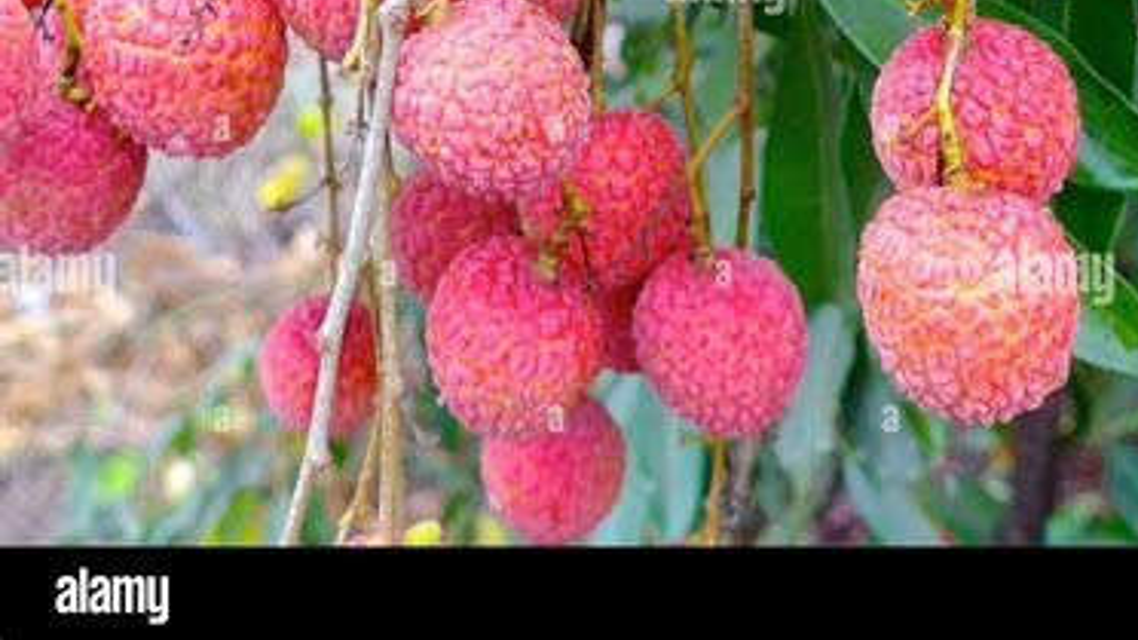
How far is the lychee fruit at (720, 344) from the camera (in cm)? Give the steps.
Edges: (722, 246), (722, 441)
Actual span ≈ 3.5 cm
Span in pixels = 441 - 246 = 195 px
Focal length ≈ 2680 px
Depth = focal length × actual span / span in pixels = 2680 × 3.5 / 195 = 48.1 cm
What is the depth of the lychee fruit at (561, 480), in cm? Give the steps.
Edges: (479, 471), (625, 471)
Actual span ≈ 2.9 cm
Span in pixels = 625 - 479 = 146 px
Depth = focal length × actual span / span in pixels = 2680 × 2.9 / 146 = 53.2 cm
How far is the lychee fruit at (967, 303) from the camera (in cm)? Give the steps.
Edges: (967, 183), (967, 425)
Actual span ≈ 3.6 cm
Span in pixels = 425 - 183 = 242 px
Depth = focal length × actual span / span in pixels = 2680 × 3.6 / 242 = 39.9 cm
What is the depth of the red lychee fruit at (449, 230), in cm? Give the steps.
Edges: (407, 288), (513, 207)
Actual span ≈ 2.4 cm
Span in pixels = √((513 - 407)² + (288 - 207)²) = 133 px
Depth = focal length × actual span / span in pixels = 2680 × 2.4 / 133 = 48.4 cm
